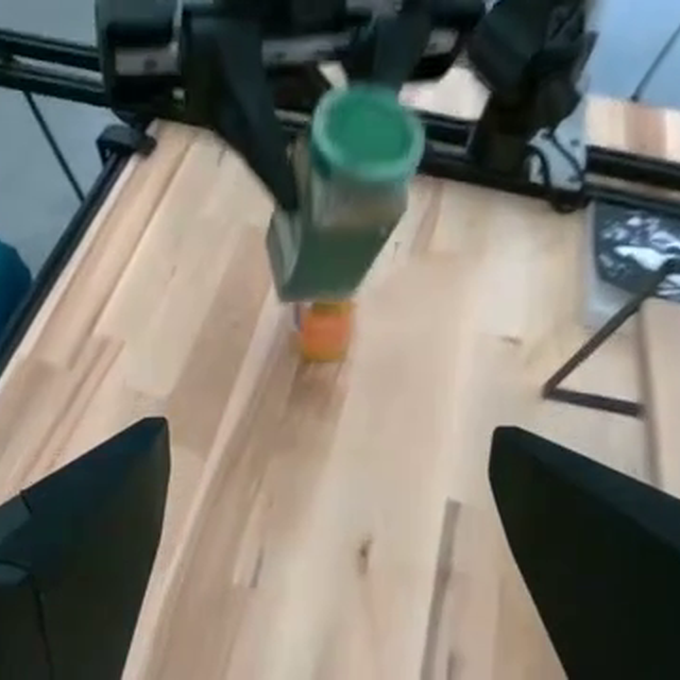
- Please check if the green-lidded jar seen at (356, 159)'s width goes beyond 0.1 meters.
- Nope.
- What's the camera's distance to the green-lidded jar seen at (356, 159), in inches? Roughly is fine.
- 9 inches.
